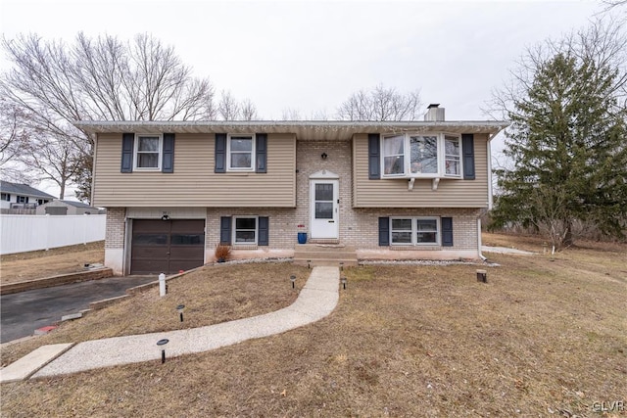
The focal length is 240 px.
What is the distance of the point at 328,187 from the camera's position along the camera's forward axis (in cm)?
941

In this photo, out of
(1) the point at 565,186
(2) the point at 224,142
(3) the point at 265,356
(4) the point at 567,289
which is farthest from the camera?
(1) the point at 565,186

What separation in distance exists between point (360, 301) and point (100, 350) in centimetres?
431

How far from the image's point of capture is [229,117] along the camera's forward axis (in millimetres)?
19875

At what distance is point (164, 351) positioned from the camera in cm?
313

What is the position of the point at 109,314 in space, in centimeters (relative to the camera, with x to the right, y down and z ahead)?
(-419, 217, 496)

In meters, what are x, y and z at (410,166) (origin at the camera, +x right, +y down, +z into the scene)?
(3.41, -1.47, 8.45)

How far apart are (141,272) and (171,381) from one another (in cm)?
802

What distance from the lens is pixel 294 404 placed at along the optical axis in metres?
2.36

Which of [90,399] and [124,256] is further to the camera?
[124,256]

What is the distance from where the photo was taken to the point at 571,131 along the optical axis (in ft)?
48.4

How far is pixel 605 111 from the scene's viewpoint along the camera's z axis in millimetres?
14227

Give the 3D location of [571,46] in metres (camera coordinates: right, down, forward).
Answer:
(16.00, -10.08, 14.98)

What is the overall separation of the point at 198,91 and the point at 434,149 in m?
17.9

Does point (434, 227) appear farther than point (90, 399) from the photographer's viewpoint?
Yes

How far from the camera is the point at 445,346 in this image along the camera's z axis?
3.40m

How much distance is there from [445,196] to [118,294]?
10683 millimetres

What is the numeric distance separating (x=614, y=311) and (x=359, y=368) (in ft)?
19.0

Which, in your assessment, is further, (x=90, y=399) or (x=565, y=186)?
(x=565, y=186)

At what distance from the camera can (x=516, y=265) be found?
8578mm

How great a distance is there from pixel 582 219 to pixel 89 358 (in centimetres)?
2197

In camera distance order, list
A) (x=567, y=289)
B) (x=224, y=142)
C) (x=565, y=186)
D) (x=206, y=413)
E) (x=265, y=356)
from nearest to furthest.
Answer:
(x=206, y=413) < (x=265, y=356) < (x=567, y=289) < (x=224, y=142) < (x=565, y=186)

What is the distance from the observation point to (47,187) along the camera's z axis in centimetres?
1895
